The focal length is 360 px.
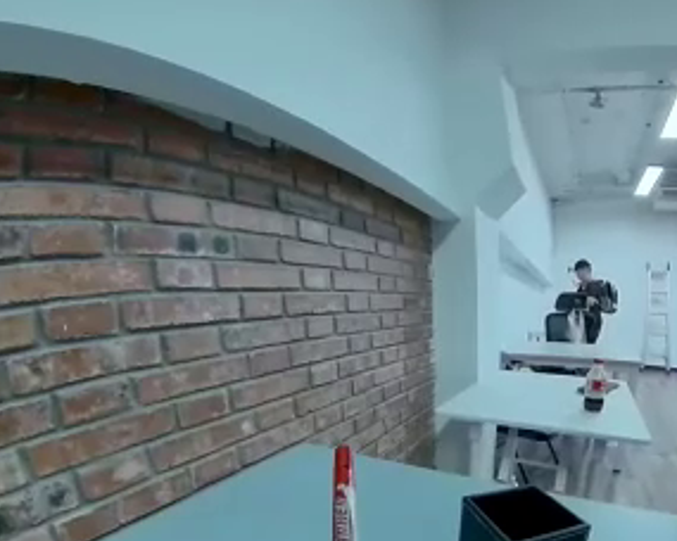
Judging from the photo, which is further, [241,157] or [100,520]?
[241,157]

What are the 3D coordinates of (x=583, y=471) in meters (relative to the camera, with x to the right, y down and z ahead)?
(1.583, 1.129, 1.759)

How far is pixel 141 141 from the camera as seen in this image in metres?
0.564

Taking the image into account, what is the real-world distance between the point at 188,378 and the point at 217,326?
11.0 centimetres

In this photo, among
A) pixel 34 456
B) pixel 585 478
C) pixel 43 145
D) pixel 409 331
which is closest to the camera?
pixel 34 456

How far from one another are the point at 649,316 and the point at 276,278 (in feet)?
18.748

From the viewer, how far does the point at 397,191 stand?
1139mm

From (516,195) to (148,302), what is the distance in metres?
1.545

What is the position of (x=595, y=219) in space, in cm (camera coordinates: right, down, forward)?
(358.0, -96.3, 477.6)

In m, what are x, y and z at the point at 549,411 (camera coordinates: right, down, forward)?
(0.611, 0.360, 0.884)

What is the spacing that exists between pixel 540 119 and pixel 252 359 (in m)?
3.910

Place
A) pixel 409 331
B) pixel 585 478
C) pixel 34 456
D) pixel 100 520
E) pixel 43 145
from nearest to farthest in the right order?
pixel 34 456 → pixel 100 520 → pixel 43 145 → pixel 409 331 → pixel 585 478

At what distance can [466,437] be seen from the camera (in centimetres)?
134.8

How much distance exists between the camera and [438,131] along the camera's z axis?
52.67 inches

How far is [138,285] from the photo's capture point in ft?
1.710

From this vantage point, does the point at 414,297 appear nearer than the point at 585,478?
Yes

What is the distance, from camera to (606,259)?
464.5cm

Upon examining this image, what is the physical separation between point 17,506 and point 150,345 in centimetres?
30.0

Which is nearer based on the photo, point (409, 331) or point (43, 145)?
point (43, 145)

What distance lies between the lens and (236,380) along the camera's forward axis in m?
0.636

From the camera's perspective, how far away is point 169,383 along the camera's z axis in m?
0.525

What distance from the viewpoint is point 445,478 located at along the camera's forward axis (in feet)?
1.742

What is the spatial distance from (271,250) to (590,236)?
18.041 feet
